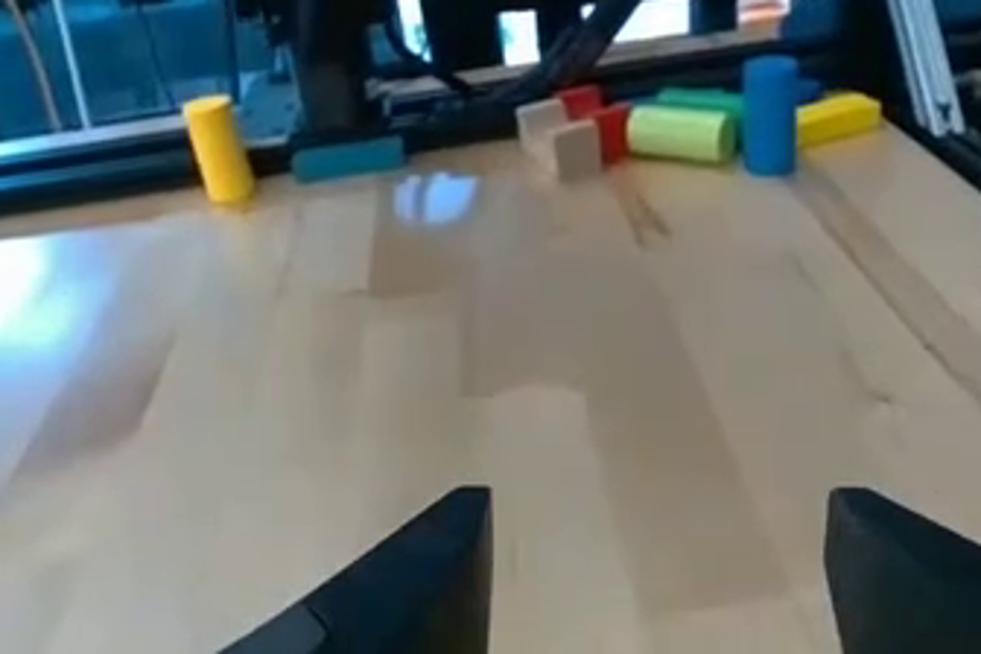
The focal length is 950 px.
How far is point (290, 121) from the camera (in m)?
0.638
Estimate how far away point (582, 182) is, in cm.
55.3
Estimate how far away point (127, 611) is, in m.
0.305
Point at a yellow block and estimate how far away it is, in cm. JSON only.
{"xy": [220, 147], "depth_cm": 57.7}
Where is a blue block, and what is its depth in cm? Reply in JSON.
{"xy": [769, 80], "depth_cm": 51.0}
